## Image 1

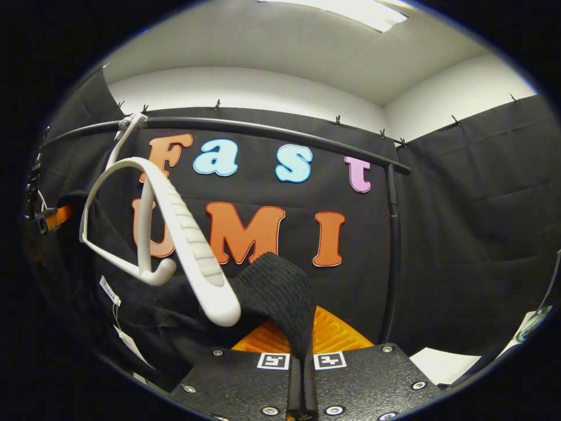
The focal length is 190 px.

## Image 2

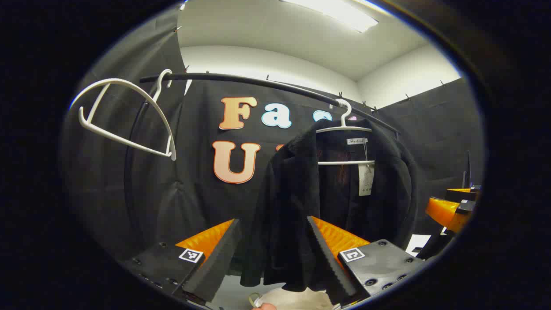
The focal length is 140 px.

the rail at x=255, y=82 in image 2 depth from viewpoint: 9.8 inches
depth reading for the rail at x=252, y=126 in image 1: 8.3 inches
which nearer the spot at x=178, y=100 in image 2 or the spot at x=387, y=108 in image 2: the spot at x=178, y=100 in image 2
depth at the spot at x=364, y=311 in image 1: 33.5 inches
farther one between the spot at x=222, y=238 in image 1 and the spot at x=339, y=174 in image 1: the spot at x=339, y=174 in image 1
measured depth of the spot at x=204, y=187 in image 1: 33.8 inches
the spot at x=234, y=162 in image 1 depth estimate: 36.4 inches
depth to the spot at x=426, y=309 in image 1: 27.2 inches
